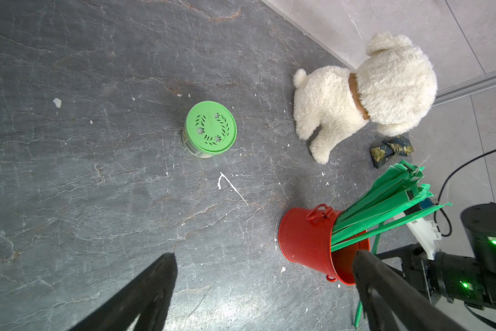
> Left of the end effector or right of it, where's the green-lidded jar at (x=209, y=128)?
left
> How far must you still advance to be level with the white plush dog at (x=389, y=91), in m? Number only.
0.237
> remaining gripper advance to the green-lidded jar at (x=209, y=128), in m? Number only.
0.172
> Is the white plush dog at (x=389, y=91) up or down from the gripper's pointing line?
up
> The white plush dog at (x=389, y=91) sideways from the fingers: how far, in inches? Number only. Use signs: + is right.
7.5
